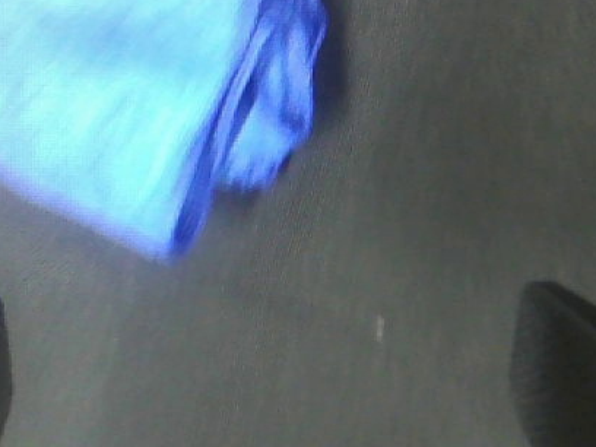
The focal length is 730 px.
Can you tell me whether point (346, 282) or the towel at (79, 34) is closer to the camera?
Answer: the towel at (79, 34)
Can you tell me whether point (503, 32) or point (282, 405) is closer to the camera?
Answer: point (503, 32)
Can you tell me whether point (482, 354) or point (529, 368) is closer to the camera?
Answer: point (529, 368)
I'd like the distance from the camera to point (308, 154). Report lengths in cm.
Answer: around 26.1 centimetres
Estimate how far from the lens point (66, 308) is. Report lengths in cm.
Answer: around 29.9 centimetres
